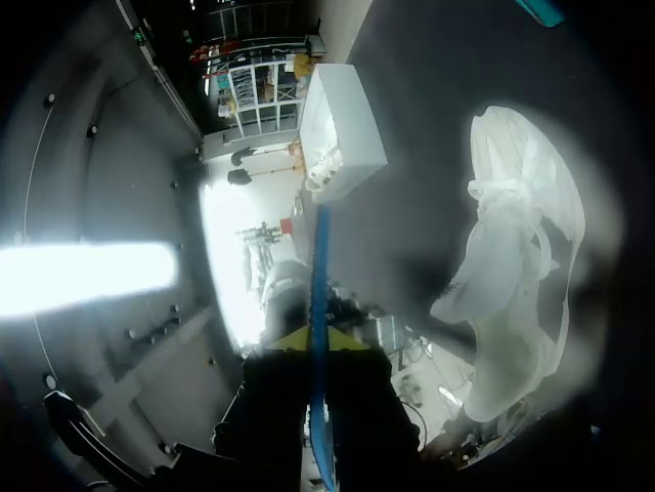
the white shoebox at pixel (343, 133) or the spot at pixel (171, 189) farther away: the spot at pixel (171, 189)
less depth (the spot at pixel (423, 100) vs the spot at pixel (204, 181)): the spot at pixel (423, 100)
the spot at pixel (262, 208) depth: 4.55 m
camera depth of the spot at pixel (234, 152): 4.42 m
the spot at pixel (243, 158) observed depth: 4.50 m
